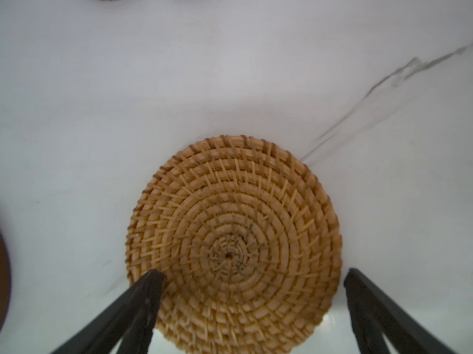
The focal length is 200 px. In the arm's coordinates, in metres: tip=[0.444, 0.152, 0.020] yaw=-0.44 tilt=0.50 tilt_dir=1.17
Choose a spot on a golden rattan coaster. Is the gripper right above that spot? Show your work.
Golden rattan coaster: pixel (235, 244)
Going straight down, the gripper lands at: (253, 282)
Error right in the image ≈ -0.009 m
Error up in the image ≈ 0.017 m
Image right, in the arm's axes = (cos(yaw), sin(yaw)) = (cos(-0.44), sin(-0.44)) = (0.905, -0.426)
Image up, in the arm's axes = (-sin(yaw), cos(yaw)) = (0.426, 0.905)
Move = error right · image right + error up · image up = -0.009 · (0.905, -0.426) + 0.017 · (0.426, 0.905) = (-0.001, 0.019) m
New position = tip + move = (0.444, 0.152) + (-0.001, 0.019) = (0.443, 0.171) m
Distance to move = √((-0.001)² + 0.019²) = 0.019 m
Lined up (within 0.02 m)? 0.019 < 0.02, so yes
